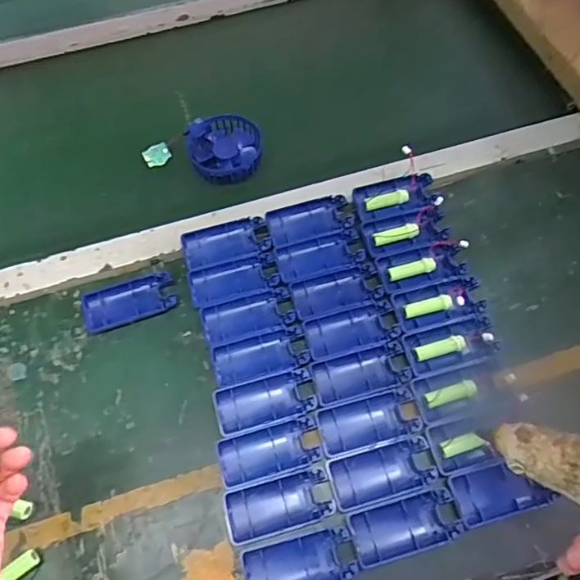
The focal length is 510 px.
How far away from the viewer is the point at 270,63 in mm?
1001

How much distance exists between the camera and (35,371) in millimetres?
518

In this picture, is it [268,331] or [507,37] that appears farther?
[507,37]

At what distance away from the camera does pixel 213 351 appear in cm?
51.3

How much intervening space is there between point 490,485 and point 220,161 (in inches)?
17.80

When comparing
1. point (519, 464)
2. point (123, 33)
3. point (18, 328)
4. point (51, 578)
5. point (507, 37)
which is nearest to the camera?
point (519, 464)

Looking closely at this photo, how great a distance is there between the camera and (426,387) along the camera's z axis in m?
0.49

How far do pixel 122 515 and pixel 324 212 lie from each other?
0.37 meters

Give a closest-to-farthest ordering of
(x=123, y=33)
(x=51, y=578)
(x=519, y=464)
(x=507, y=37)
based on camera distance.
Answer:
(x=519, y=464), (x=51, y=578), (x=507, y=37), (x=123, y=33)

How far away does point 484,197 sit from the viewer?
0.58 meters

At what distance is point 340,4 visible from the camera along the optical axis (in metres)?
0.90

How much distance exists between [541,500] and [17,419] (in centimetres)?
49.2

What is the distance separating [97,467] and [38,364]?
4.94 inches

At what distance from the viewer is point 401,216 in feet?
1.89

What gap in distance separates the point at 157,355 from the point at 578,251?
45.7 cm

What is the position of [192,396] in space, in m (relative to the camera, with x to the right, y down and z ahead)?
(-0.097, 0.106, 0.507)

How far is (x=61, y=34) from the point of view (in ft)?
2.45

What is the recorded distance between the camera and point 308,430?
48.1 cm

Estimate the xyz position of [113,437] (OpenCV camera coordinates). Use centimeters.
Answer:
(-16.9, 14.1, 49.0)

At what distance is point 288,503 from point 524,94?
578 mm

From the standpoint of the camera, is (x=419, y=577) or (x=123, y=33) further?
(x=123, y=33)

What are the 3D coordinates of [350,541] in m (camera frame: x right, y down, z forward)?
(0.052, 0.216, 0.440)

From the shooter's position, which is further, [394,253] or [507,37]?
[507,37]
